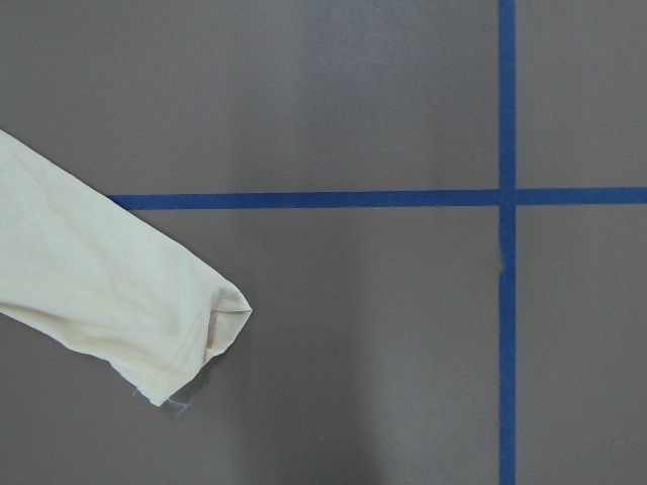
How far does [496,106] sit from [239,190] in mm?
166

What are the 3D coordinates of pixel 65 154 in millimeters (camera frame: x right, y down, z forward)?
(-173, -58, 311)

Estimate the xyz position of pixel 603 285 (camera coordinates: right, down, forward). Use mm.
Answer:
(164, 26, 275)

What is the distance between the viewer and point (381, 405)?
29.0 centimetres

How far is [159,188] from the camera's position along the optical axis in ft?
0.999

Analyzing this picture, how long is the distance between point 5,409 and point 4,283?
88mm

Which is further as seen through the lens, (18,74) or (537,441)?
(18,74)

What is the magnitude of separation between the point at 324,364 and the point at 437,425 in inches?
3.09

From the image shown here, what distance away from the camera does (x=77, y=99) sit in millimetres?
309

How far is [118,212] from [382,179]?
0.172 meters

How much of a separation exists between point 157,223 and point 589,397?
0.288 meters

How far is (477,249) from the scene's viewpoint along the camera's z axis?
0.928 ft

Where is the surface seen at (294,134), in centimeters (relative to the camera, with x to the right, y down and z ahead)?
(-1.9, -6.7, 29.4)

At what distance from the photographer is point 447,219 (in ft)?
0.933

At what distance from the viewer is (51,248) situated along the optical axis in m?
0.311

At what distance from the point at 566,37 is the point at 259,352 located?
0.267m

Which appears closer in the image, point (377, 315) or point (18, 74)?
point (377, 315)

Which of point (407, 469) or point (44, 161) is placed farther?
point (44, 161)

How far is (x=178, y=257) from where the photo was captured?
0.981ft

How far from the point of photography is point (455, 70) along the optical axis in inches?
11.14

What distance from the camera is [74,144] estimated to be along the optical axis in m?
0.310
